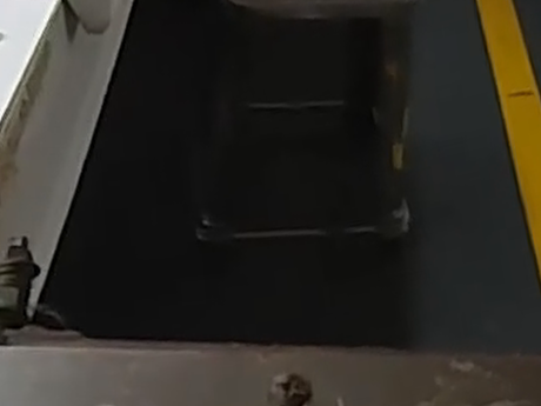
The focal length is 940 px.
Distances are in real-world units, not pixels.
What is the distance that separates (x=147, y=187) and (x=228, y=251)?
0.205 m

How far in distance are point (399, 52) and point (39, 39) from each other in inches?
35.43

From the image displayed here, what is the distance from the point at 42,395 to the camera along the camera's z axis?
0.315 m

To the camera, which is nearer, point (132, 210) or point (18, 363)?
point (18, 363)

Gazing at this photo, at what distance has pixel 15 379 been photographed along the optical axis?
0.319 m

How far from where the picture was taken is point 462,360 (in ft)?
1.084

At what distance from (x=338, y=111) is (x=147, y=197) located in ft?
1.225

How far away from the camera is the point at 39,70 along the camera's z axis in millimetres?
715

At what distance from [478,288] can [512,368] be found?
52.85 inches

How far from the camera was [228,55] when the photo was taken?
1.617m

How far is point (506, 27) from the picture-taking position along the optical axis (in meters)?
2.409

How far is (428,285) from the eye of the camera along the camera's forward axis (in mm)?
1657

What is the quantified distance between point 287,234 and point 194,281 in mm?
179

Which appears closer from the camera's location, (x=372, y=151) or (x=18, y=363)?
(x=18, y=363)

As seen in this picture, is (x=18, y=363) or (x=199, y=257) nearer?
(x=18, y=363)

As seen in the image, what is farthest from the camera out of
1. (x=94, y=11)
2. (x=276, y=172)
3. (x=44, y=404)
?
(x=276, y=172)

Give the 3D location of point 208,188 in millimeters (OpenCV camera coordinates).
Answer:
(-107, -25, 1632)

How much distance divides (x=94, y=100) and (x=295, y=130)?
2.465 feet

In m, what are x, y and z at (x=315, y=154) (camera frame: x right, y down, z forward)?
(0.079, -0.085, 1.637)

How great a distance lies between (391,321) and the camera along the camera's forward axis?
154.9 centimetres

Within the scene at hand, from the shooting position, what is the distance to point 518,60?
2.257m

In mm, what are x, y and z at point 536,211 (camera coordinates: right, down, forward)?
(517, 16, 1804)

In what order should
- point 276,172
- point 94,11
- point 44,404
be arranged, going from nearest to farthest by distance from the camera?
point 44,404 < point 94,11 < point 276,172
